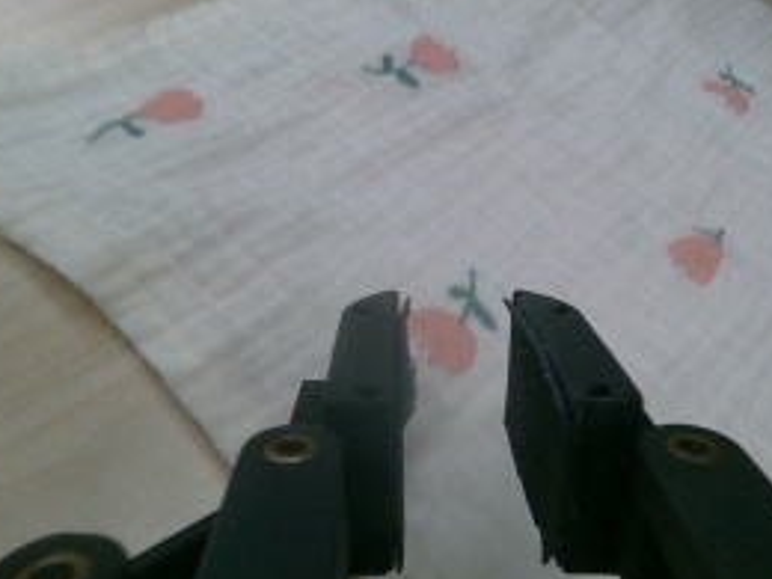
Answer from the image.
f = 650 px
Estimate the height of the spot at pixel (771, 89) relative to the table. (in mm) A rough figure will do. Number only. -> 0
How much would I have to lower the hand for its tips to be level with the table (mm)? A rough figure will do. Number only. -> 31
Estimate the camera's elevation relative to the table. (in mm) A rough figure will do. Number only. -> 127
